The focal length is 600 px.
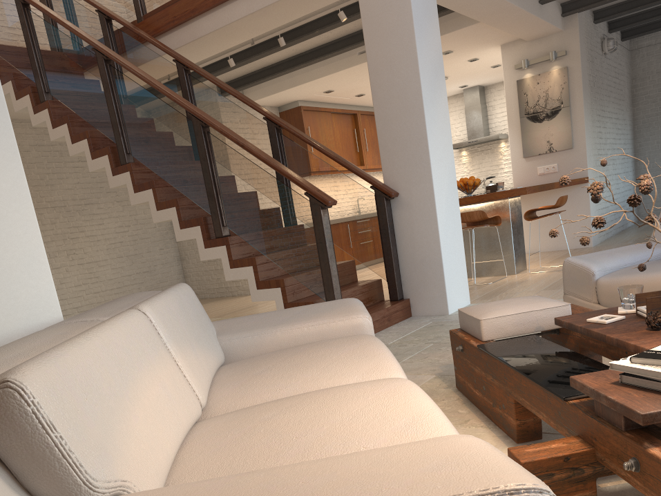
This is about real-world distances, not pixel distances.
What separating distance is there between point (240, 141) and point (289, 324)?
236 centimetres

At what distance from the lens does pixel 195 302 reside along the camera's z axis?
8.48 ft

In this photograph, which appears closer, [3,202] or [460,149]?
[3,202]

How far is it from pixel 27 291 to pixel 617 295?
2.61m

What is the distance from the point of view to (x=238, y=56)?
7786 millimetres

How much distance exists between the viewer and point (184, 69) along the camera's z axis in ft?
20.4

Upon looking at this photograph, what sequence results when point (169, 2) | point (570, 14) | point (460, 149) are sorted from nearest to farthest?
point (169, 2), point (570, 14), point (460, 149)

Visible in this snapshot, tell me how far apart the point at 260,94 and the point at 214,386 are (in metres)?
7.86

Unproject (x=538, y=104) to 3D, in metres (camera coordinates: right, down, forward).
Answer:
(2.76, -1.86, 8.48)

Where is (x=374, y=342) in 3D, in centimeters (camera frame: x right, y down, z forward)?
(17, 36, 227)

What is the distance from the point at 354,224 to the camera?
5.34 metres

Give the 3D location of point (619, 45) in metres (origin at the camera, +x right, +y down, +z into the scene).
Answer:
(4.50, -3.09, 10.12)

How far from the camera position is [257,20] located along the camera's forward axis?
6240 mm

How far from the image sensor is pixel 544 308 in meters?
2.58

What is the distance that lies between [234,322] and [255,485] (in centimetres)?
194

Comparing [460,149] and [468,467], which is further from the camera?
[460,149]

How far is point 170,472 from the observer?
4.41 feet

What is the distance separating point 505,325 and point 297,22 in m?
5.41

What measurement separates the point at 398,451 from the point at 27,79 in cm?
658

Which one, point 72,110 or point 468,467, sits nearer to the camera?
point 468,467

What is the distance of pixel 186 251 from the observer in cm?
1010

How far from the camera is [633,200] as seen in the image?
1.92m

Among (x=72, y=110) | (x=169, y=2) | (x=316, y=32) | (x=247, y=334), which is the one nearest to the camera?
(x=247, y=334)
